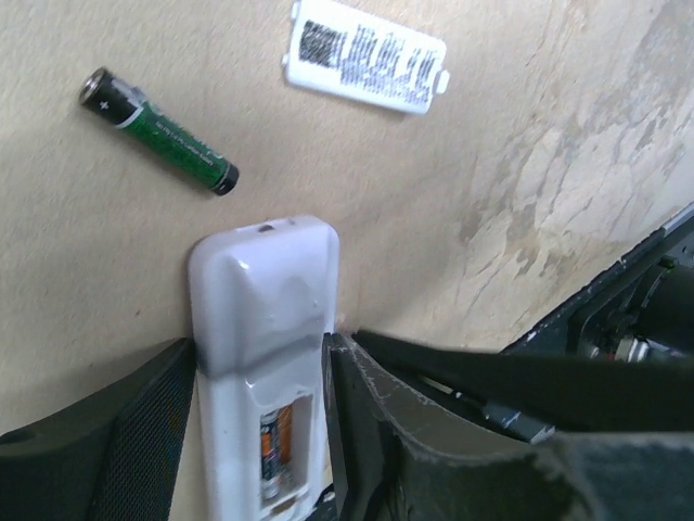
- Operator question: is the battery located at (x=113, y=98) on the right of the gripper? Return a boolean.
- false
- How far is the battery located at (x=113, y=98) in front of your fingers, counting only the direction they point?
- The battery located at (x=113, y=98) lies ahead of the gripper tips, along the gripper axis, by 1.7 centimeters.
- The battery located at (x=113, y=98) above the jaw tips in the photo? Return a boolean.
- True.
